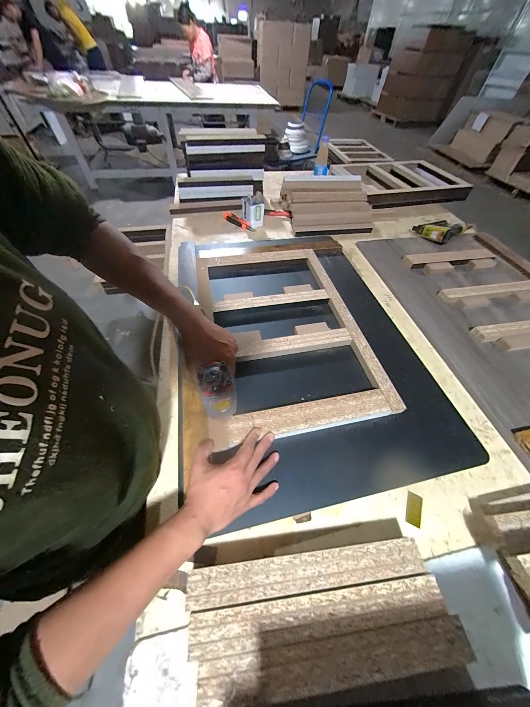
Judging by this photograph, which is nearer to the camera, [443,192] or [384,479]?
[384,479]

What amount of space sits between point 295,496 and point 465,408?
0.417 meters

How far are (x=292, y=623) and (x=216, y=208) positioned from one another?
1.189 meters

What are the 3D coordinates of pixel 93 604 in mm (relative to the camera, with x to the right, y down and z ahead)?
(-164, 239, 224)

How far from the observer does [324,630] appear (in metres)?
0.274

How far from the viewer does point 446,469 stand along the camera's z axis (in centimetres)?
41.3

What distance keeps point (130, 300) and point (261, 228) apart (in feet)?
3.885

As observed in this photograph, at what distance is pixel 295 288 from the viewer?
66.2cm

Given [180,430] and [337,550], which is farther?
[180,430]

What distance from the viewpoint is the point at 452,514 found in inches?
15.19

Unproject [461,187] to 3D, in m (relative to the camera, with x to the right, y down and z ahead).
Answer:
(1.006, -0.850, 1.201)

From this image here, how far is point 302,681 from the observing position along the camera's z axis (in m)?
0.252

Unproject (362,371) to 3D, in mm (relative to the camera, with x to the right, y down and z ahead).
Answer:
(223, 40, 535)

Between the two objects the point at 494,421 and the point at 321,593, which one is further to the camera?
the point at 494,421

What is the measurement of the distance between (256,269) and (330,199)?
0.506m

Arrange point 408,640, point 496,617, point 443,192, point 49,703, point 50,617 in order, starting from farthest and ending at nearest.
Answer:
1. point 443,192
2. point 496,617
3. point 408,640
4. point 50,617
5. point 49,703

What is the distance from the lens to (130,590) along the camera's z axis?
0.241m

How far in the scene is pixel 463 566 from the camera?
0.347 metres

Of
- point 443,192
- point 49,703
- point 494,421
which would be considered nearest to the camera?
point 49,703

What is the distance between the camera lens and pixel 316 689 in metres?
0.249

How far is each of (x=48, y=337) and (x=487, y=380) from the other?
30.88 inches

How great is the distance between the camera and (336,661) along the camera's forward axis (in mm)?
260

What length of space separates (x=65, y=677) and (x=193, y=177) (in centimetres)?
127.6
